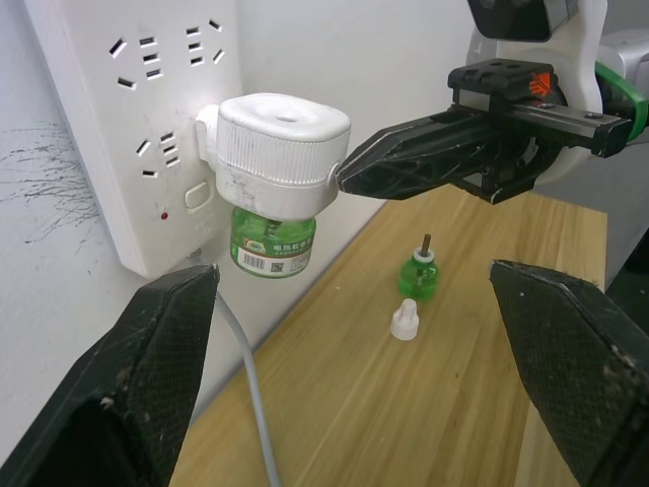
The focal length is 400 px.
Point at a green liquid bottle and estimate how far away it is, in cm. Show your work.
Location: (272, 244)
Edge pixels: (230, 239), (311, 251)
Span in the image = sqrt((311 - 230)**2 + (251 - 239)**2) = 82 px
Real span ~ 4.2 cm
Depth = focal length * real span / span in the image = 400 * 4.2 / 82 = 20.5 cm
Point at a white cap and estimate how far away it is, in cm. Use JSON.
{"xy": [405, 320], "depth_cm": 39.2}
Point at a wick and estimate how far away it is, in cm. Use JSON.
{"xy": [426, 242], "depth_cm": 42.8}
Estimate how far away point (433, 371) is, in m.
0.371
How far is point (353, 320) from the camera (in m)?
0.419
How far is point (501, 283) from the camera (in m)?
0.096
